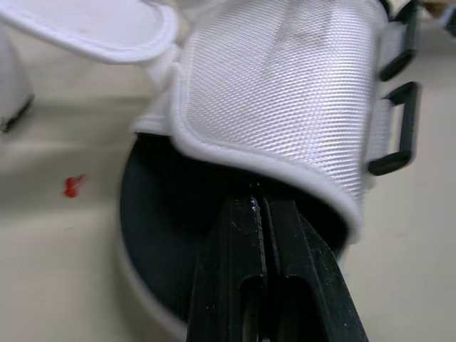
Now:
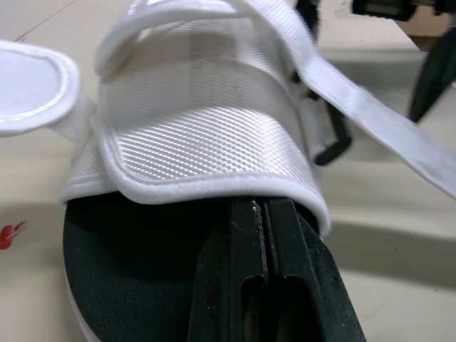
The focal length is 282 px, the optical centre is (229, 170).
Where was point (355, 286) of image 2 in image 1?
[391, 212]
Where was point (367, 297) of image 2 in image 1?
[402, 220]
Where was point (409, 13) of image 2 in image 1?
out of view
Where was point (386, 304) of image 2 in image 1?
[418, 224]
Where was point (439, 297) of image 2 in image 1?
out of view
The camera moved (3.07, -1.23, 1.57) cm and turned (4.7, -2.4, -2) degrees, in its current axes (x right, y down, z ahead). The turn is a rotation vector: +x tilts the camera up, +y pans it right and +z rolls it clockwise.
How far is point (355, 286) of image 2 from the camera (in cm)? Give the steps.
Match in image 1: (391, 212)
Lens distortion: small
With the camera's turn undone = (391, 212) rotated by (-4.7, 2.4, 2) degrees = (408, 244)
Shift in x = 408 − 355 = 53 px
Pixels from centre = 408 − 229 = 179 px
Depth = (focal length × move right − pixels from centre × move ahead) ÷ shift = (282 × 3.07 − 179 × 1.57) ÷ 53 = (865.74 − 281.03) ÷ 53 = 584.71 ÷ 53 = 11.0 cm
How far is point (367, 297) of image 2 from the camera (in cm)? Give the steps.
Match in image 1: (402, 220)
Lens distortion: small
With the camera's turn undone = (402, 220) rotated by (-4.7, 2.4, 2) degrees = (420, 253)
Shift in x = 420 − 367 = 53 px
Pixels from centre = 420 − 229 = 191 px
Depth = (focal length × move right − pixels from centre × move ahead) ÷ shift = (282 × 3.07 − 191 × 1.57) ÷ 53 = (865.74 − 299.87) ÷ 53 = 565.87 ÷ 53 = 10.7 cm
